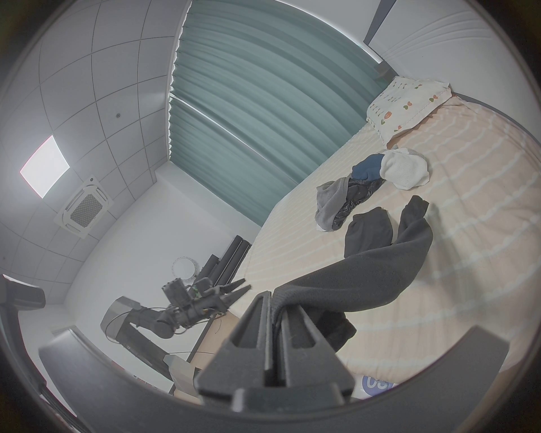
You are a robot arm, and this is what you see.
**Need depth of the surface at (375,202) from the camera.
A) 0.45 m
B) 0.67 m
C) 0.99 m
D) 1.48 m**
A) 0.45 m

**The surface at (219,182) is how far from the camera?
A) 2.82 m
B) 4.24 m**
A) 2.82 m

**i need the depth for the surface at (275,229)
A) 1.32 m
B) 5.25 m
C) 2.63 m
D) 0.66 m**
A) 1.32 m

